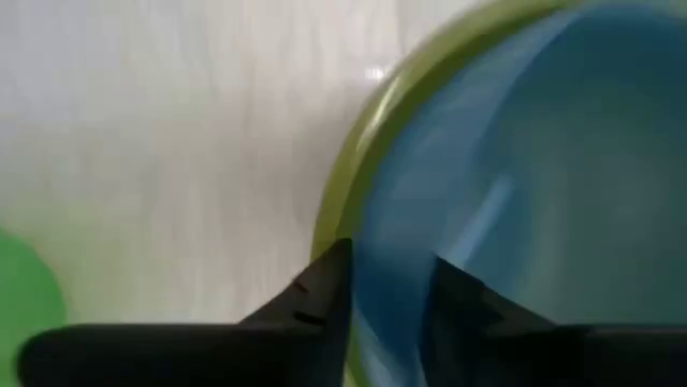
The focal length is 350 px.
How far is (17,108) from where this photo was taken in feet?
0.548

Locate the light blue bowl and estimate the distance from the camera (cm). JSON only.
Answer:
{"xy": [537, 184], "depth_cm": 14.4}

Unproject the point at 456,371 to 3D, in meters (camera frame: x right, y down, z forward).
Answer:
(0.022, 0.034, 0.067)

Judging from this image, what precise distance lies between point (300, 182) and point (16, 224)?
0.141m

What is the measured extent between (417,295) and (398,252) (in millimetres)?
17

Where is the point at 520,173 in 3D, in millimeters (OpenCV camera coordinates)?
(72, -9, 143)

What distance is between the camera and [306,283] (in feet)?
0.241

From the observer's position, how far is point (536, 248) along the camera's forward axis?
0.149 meters

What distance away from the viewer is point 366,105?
7.28 inches

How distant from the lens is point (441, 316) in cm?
7.3

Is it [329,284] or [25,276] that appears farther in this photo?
[25,276]

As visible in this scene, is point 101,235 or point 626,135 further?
point 101,235

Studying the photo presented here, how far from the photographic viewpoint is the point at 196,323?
18.5 centimetres

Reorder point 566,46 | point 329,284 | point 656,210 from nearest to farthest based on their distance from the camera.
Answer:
1. point 329,284
2. point 566,46
3. point 656,210

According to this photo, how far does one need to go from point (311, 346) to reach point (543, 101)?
12.9 cm

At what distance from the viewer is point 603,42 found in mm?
118

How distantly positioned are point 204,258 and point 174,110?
0.078 meters

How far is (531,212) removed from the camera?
0.147m
